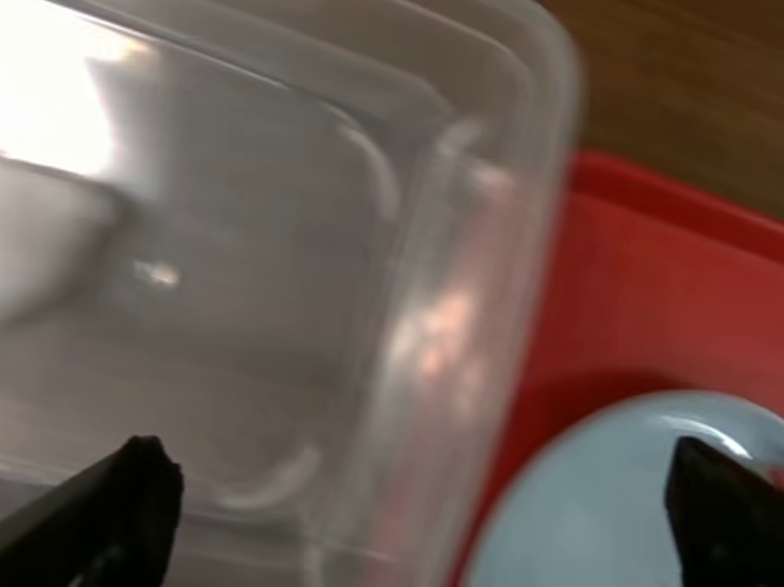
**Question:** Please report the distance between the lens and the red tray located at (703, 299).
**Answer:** The depth is 26.1cm.

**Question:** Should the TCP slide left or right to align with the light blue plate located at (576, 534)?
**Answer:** My answer: right.

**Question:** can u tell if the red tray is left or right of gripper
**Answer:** Easy: right.

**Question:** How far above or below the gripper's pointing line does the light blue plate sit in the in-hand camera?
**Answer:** Shift 13.7cm down to line up.

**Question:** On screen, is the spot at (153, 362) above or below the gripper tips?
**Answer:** In the shot, the spot at (153, 362) is above the gripper tips.

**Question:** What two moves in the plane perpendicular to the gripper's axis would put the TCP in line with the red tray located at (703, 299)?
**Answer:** Move 12.3cm right and 6.0cm down.

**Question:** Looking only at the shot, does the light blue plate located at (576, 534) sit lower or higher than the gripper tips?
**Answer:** In the shot, the light blue plate located at (576, 534) appears lower than the gripper tips.

